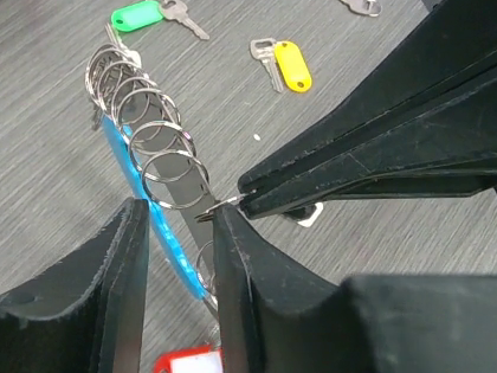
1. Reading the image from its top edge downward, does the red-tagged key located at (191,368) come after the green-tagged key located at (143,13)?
Yes
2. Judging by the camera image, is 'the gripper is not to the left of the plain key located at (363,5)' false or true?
False
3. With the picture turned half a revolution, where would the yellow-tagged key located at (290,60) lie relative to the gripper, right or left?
Left
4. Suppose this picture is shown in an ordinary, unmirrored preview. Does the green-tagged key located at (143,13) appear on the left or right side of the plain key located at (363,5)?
Left
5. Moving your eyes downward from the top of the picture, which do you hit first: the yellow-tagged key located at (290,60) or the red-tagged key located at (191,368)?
The yellow-tagged key
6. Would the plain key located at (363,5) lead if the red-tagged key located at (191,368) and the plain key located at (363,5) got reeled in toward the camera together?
No
